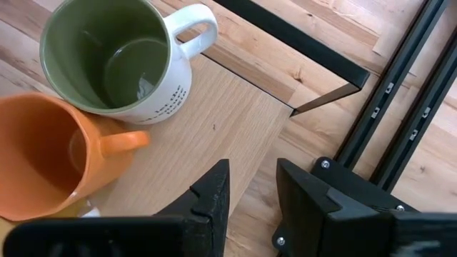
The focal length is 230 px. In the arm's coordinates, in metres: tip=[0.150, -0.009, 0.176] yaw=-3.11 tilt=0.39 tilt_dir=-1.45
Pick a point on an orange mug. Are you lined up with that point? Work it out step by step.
Orange mug: at (67, 146)
Spot straight below the gripper: (247, 149)
Gap right in the picture ~ -0.188 m
Gap up in the picture ~ 0.003 m
Picture right, in the arm's axes = (cos(yaw), sin(yaw)) = (cos(-3.11), sin(-3.11)) = (-1.000, -0.032)
Picture up, in the arm's axes = (-sin(yaw), cos(yaw)) = (0.032, -1.000)
Move = gap right * picture right + gap up * picture up = -0.188 * (-1.000, -0.032) + 0.003 * (0.032, -1.000) = (0.188, 0.003) m
Target = tip + move = (0.150, -0.009) + (0.188, 0.003) = (0.338, -0.006) m
Distance to move = sqrt(0.188**2 + 0.003**2) = 0.188 m
Lined up (within 0.02 m)? 0.188 >= 0.02, so no
